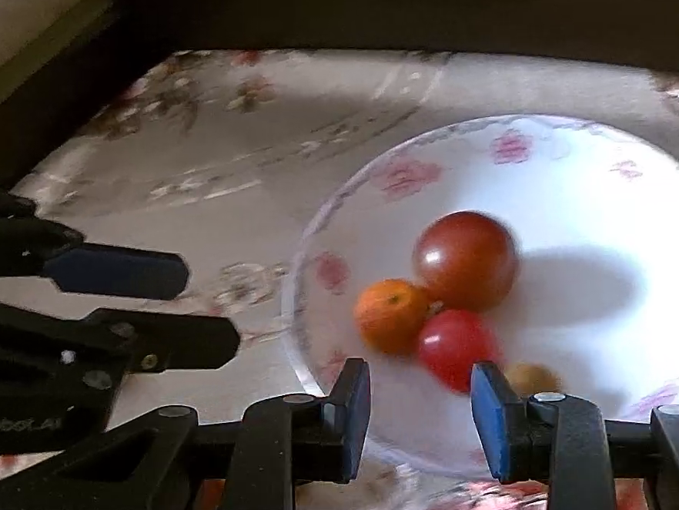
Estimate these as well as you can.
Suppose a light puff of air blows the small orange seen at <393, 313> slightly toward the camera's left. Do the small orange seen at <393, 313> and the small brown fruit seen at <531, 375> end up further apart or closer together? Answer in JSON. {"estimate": "further apart"}
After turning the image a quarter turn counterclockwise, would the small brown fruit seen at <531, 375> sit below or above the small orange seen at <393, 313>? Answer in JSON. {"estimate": "above"}
